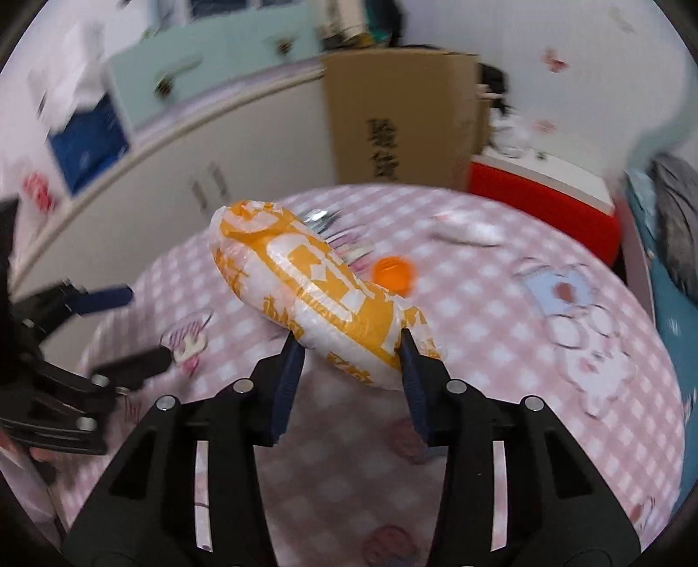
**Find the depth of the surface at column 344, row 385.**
14.2 cm or so.

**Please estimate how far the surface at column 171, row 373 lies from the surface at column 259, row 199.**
I get 73.1 cm.

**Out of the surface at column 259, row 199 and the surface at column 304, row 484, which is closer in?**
The surface at column 304, row 484 is nearer the lens.

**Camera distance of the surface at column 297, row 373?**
Around 9.9 cm.

